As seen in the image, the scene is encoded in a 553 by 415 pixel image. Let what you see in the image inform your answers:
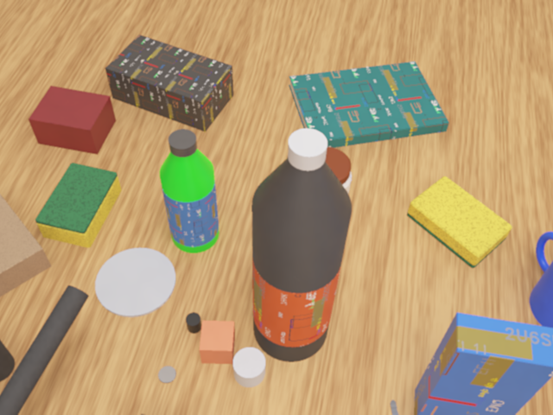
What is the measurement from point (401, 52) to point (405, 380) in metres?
0.588

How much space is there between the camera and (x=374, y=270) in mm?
766

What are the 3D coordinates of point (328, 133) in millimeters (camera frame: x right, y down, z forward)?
(76, -108, 885)

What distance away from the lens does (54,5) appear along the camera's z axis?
1086 millimetres

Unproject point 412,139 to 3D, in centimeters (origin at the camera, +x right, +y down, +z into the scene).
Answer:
(20.5, -10.2, 90.9)

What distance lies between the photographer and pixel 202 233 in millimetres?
747

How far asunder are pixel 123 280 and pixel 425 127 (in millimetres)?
485

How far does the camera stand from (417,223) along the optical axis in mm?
809

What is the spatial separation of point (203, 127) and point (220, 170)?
8.1cm

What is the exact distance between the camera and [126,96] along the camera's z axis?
0.925m

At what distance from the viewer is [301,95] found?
934mm

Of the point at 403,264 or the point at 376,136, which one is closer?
the point at 403,264

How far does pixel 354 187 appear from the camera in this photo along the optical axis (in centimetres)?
84.9

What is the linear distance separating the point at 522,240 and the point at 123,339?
52.3 cm

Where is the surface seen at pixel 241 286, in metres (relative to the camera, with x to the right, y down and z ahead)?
(-0.043, 0.097, 0.747)

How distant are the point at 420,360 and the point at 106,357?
355 millimetres

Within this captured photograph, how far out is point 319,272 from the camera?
1.782 ft

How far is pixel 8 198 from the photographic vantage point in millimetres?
821

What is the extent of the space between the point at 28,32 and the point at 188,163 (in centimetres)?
55.0
